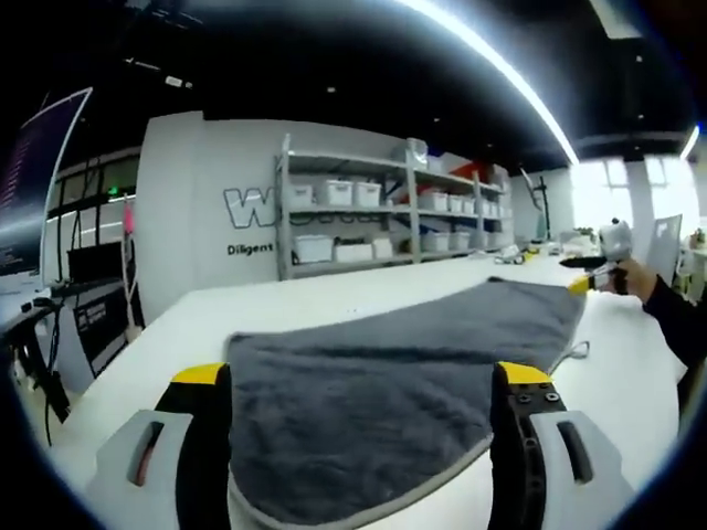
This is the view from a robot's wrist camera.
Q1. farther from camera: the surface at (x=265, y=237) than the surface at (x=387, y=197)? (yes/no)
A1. no

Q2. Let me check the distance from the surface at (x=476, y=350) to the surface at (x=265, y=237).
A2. ~260 centimeters

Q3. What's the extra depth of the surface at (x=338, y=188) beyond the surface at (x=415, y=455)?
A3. By about 209 centimeters.

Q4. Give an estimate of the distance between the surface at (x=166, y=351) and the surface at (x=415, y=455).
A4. About 38 centimeters apart.

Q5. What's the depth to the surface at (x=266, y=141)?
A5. Somewhere near 245 centimeters.

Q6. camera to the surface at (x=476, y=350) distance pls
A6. 25 centimeters or so.

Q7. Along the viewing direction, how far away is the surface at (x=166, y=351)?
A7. It's 26 centimeters away.

